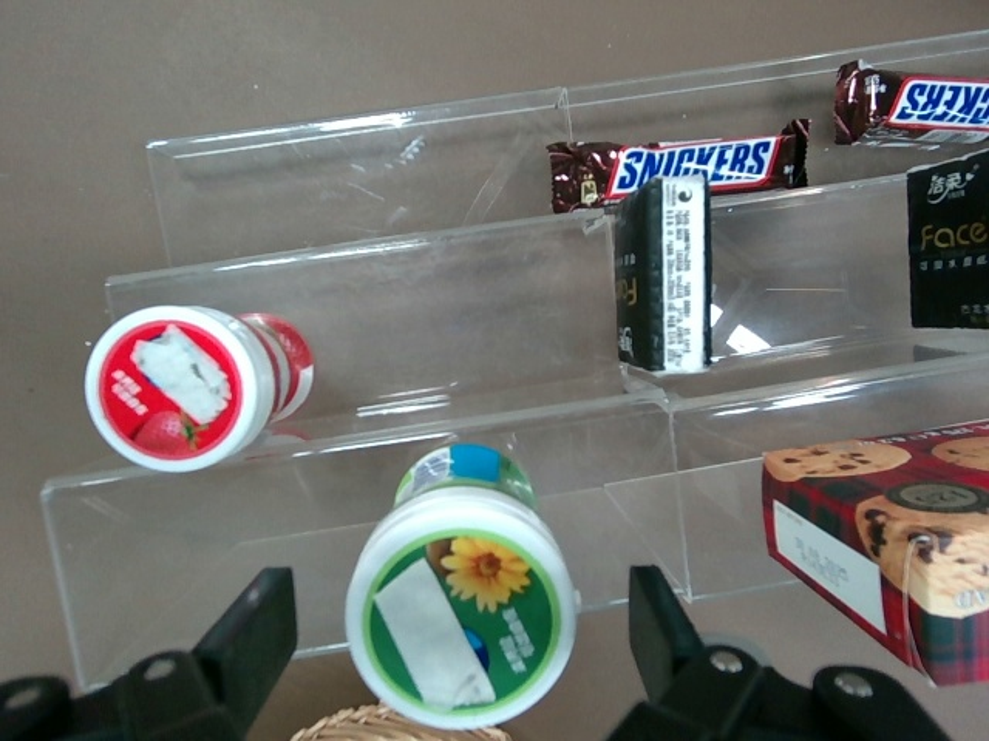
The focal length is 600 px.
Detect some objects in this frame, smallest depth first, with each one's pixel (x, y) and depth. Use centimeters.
1. red cookie box: [892, 531], 15.2 cm
2. red gum container: [169, 388], 18.8 cm
3. Snickers bar: [873, 107], 31.7 cm
4. Snickers bar: [584, 175], 31.9 cm

